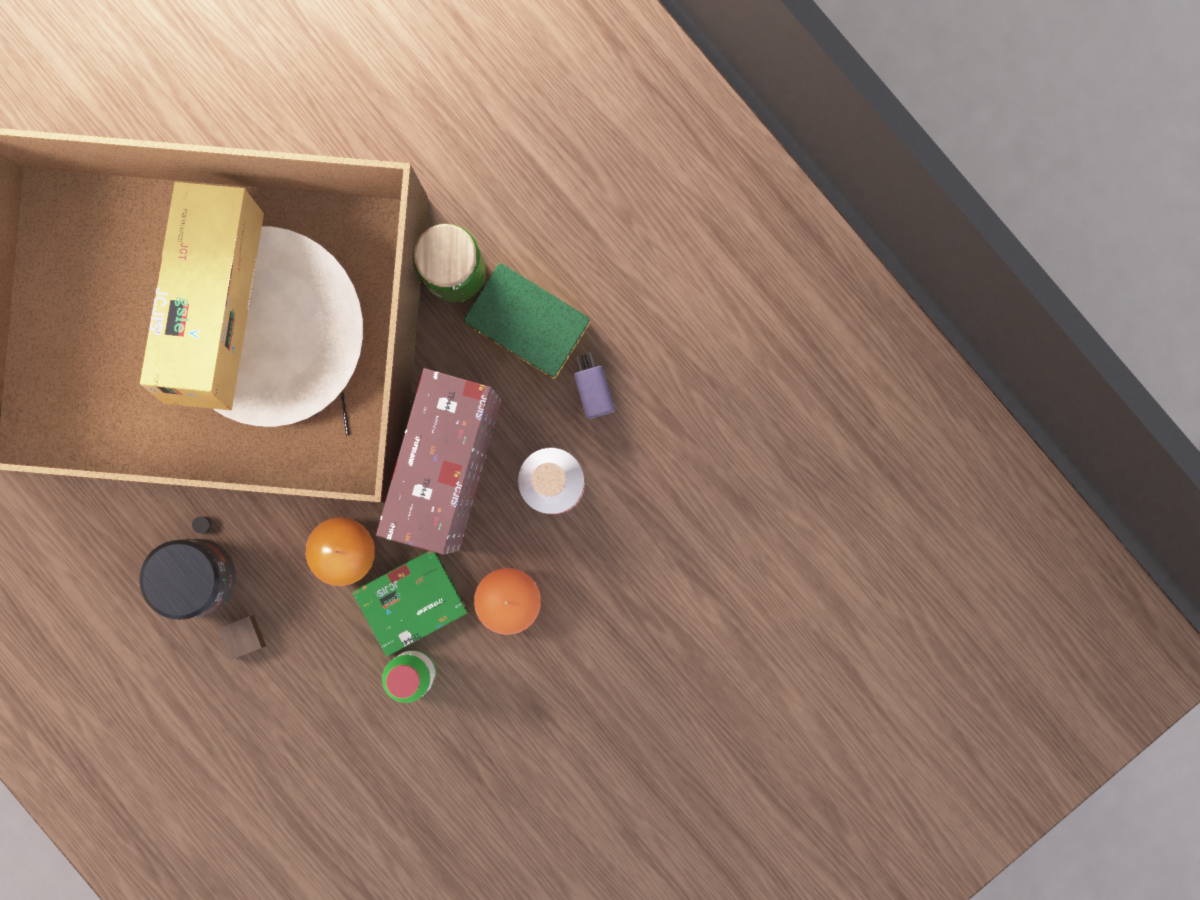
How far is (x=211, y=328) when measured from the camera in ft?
7.10

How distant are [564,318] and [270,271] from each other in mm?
285

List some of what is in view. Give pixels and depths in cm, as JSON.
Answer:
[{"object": "box", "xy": [410, 602], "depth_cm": 228.5}, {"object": "cube", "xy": [241, 637], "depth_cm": 228.0}]

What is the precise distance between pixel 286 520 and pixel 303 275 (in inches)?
9.42

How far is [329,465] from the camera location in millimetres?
2314

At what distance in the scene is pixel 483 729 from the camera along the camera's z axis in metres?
2.31

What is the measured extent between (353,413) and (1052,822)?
30.87 inches

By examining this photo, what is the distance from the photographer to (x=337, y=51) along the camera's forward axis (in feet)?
7.64

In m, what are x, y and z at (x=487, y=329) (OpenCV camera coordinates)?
(-0.108, -0.115, 2.286)

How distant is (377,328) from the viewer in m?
2.32

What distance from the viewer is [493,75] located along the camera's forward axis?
7.637 ft

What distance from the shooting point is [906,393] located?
2319 millimetres

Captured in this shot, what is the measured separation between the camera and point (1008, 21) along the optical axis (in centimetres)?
294.7

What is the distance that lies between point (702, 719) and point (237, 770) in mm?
453

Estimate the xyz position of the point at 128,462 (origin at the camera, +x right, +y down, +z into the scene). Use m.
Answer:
(-0.457, 0.012, 2.314)
